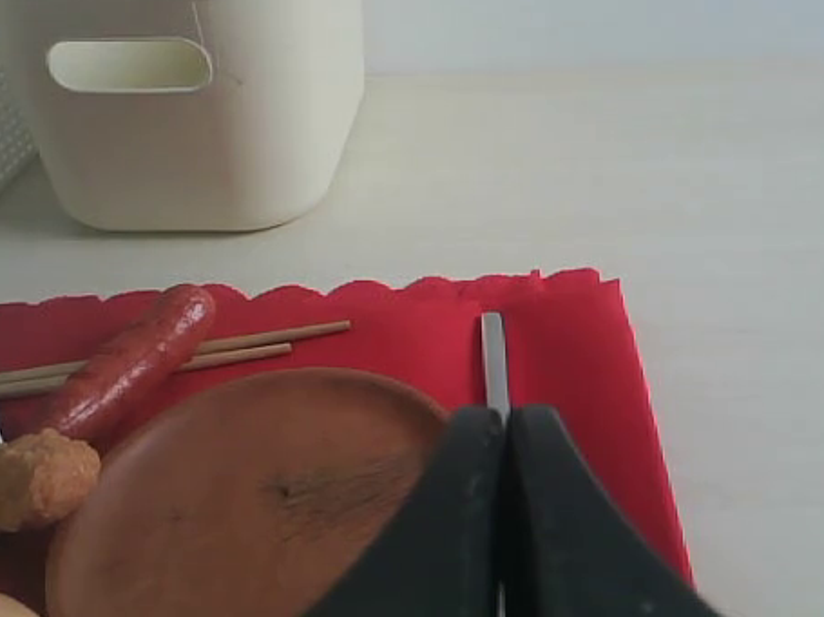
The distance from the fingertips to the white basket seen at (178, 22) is 36.0 centimetres.
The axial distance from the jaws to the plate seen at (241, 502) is 17.6 centimetres.
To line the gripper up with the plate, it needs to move 9.4 centimetres left.
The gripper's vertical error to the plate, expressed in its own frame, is 14.0 centimetres down.
